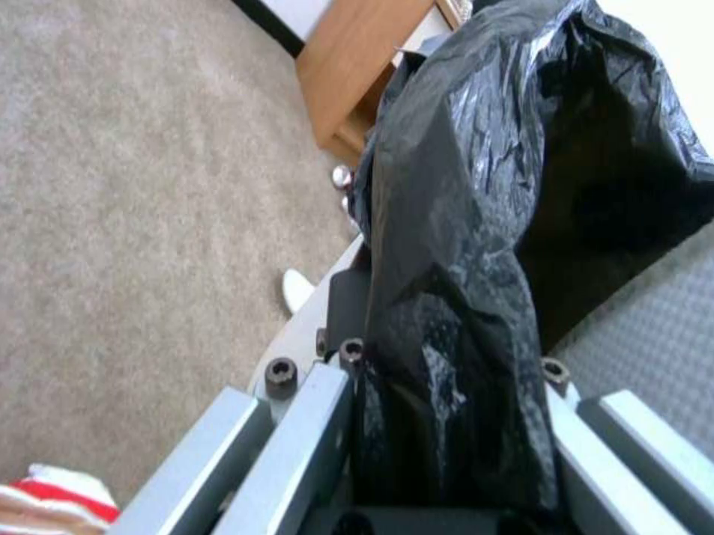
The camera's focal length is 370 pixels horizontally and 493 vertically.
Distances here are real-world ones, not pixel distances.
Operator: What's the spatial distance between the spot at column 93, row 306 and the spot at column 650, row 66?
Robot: 53.4 centimetres
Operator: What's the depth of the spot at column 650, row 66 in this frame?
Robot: 15.1 centimetres
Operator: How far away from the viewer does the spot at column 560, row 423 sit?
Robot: 8.3 centimetres
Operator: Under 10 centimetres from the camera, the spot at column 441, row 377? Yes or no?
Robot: yes
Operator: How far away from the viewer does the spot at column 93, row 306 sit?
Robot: 43.7 centimetres
